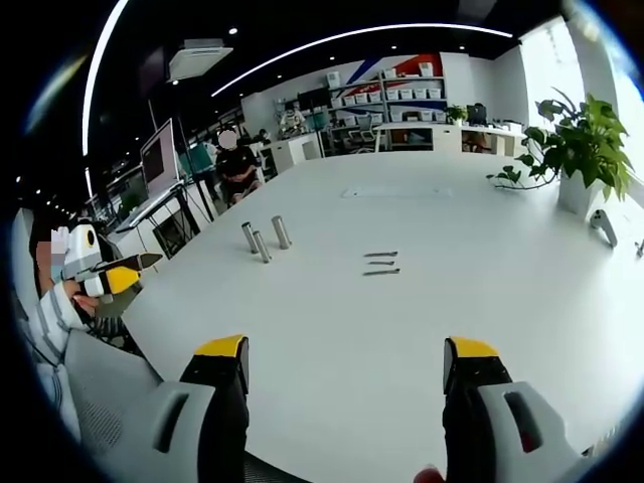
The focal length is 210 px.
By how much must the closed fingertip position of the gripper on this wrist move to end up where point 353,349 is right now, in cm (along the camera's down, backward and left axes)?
(5.2, -8.8, -1.5)

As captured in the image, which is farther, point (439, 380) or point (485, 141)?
point (485, 141)

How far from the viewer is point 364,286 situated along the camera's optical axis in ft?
0.956

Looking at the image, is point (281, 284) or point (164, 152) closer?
point (281, 284)

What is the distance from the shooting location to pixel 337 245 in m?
0.388

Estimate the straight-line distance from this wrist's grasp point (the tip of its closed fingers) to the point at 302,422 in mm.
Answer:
116

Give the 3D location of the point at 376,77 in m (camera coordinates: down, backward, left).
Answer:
(-4.113, -3.947, -0.988)

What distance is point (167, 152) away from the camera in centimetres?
52.4

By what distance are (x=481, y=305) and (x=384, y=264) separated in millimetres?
157

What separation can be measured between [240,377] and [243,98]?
22.712 feet

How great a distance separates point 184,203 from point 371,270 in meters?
0.856

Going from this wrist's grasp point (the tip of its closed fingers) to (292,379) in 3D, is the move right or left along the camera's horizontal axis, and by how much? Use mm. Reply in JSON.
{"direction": "left", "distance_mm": 51}

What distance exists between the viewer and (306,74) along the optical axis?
4.260 m

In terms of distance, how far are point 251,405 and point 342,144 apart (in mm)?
5460

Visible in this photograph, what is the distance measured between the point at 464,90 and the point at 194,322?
5722mm

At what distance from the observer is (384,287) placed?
0.924 ft

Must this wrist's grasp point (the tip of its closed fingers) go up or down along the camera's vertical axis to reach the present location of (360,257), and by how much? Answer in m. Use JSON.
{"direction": "up", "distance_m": 0.044}

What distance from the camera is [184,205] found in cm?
74.1

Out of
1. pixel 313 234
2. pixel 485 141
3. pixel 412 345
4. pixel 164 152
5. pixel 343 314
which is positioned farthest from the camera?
pixel 485 141

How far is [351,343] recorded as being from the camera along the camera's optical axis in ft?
0.725

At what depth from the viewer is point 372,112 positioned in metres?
4.382

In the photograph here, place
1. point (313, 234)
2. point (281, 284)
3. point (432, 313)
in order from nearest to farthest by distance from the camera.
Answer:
point (432, 313) < point (281, 284) < point (313, 234)

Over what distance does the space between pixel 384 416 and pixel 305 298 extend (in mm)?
190

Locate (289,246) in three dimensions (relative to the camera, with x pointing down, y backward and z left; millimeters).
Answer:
(0, -412, 92)

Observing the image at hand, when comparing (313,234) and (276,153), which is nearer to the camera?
(313,234)

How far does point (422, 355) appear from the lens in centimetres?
18.8

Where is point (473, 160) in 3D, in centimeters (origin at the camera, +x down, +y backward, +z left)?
(-36.9, -72.6, -59.0)
